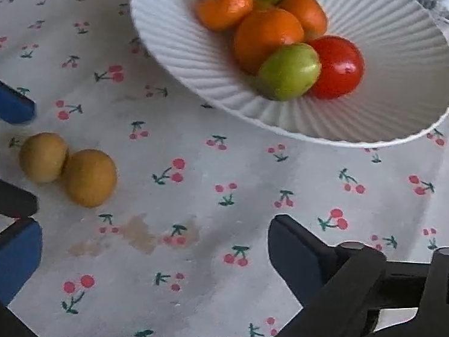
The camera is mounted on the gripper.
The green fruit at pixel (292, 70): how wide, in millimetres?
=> 35
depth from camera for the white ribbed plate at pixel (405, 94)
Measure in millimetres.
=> 240
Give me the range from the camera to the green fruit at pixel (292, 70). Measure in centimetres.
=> 22.1
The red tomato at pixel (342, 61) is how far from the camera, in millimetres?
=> 233
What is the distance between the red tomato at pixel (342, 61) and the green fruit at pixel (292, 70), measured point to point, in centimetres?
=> 3.6
